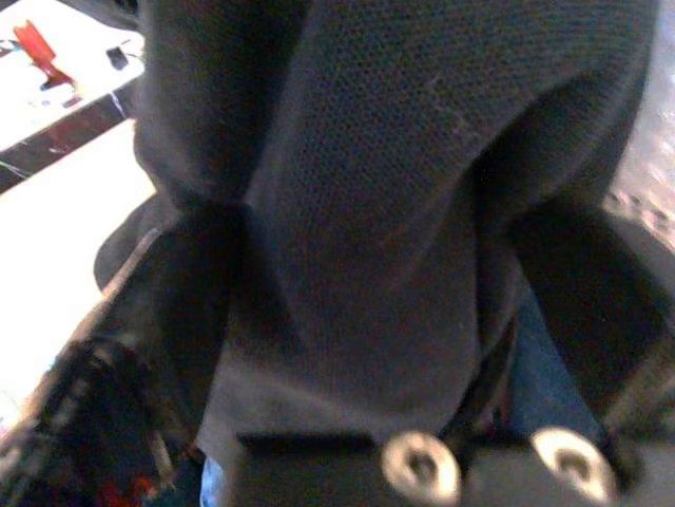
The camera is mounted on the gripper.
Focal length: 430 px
Of the surface at [307, 397] and the surface at [326, 60], the one in front from the camera's view is the surface at [326, 60].
From the viewpoint of this photo, the surface at [355, 232] is three inches away.
A straight line from the surface at [195, 237] to the surface at [346, 281] would be one inch long.
The estimated depth of the surface at [514, 212] from the camera is three inches.
